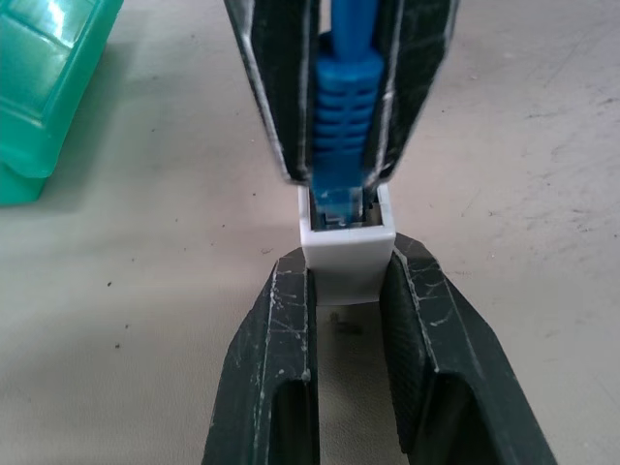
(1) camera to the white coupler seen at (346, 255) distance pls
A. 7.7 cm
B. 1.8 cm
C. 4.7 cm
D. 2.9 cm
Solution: A. 7.7 cm
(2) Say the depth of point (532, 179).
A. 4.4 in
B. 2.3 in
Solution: A. 4.4 in
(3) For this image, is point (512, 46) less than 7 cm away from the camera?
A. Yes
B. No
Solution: B. No
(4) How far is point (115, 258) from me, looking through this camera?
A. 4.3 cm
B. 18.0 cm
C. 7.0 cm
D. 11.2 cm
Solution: D. 11.2 cm
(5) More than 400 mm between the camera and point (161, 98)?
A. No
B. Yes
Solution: A. No
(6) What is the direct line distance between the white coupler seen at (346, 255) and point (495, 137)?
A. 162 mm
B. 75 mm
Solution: B. 75 mm
